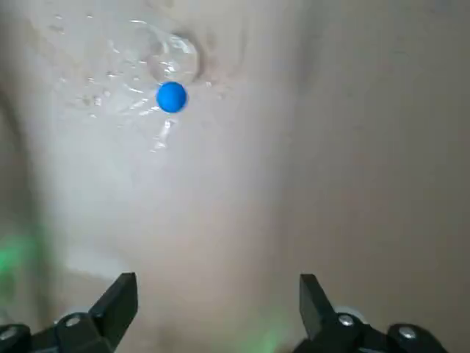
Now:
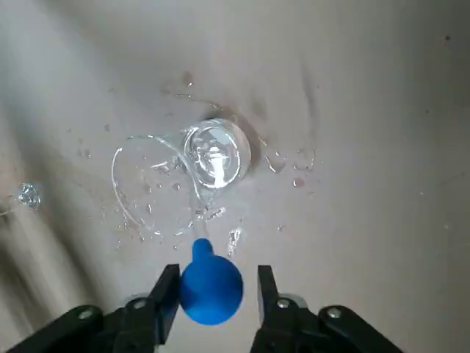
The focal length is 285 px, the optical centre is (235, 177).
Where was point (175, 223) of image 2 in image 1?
[126, 106]
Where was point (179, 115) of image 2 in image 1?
[154, 25]
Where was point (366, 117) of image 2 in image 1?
[269, 64]
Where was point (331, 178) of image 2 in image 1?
[241, 96]
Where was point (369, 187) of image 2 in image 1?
[260, 107]
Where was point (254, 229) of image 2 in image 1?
[184, 121]
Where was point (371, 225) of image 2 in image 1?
[255, 131]
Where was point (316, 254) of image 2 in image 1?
[219, 144]
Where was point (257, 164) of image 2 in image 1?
[199, 76]
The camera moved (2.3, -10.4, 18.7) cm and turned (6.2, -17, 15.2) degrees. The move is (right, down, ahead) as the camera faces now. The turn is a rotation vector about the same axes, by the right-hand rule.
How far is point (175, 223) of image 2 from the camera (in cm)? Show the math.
In image 1: (126, 106)
Lens distortion: small
Without the rotation = (126, 106) rotated by (-6.2, 17, -15.2) degrees = (206, 159)
Shift in y = 159 - 223 = -64 px
Pixels from centre = 159 - 177 = -18 px
Depth = (focal length × move down - pixels from centre × move ahead) / shift = (285 × (-10.4) - (-18) × 18.7) / (-64) = (-2964 - (-336.6)) / (-64) = -2627.4 / (-64) = 41.1 cm
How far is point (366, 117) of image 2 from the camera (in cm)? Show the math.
In image 1: (269, 64)
Lens distortion: small
Without the rotation = (269, 64) rotated by (-6.2, 17, -15.2) degrees = (328, 76)
Shift in y = 76 - 117 = -41 px
Pixels from centre = 76 - 177 = -101 px
Depth = (focal length × move down - pixels from centre × move ahead) / shift = (285 × (-10.4) - (-101) × 18.7) / (-41) = (-2964 - (-1888.7)) / (-41) = -1075.3 / (-41) = 26.2 cm
